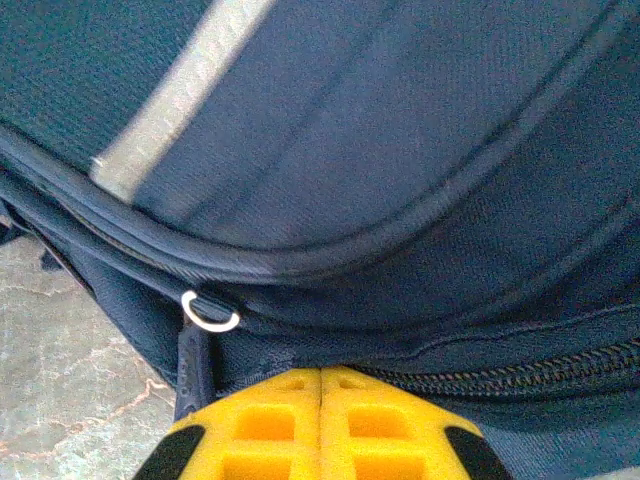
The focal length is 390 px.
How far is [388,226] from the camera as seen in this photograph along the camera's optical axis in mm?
85

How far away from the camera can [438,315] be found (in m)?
0.095

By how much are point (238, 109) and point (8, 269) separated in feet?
0.906

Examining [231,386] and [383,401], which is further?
[231,386]

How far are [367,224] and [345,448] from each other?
4.4cm

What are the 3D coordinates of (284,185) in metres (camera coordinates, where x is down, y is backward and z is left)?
(-0.011, -0.082, 0.008)

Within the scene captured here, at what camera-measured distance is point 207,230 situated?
0.084 meters

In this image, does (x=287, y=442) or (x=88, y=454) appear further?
(x=88, y=454)

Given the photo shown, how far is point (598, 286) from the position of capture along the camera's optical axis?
9.5cm

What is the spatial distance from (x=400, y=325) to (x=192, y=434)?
53 mm

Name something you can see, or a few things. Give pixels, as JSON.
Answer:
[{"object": "zipper ring", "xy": [210, 312]}]

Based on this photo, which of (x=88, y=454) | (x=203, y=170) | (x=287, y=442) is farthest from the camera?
(x=88, y=454)

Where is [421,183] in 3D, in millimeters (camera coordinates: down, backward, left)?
(-11, -84, -21)

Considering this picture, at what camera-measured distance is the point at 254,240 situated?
8.4 centimetres

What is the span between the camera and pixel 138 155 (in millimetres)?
80

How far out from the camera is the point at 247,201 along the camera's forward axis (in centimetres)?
8.2

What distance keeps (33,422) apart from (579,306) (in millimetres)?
293

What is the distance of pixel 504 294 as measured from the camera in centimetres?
9.4
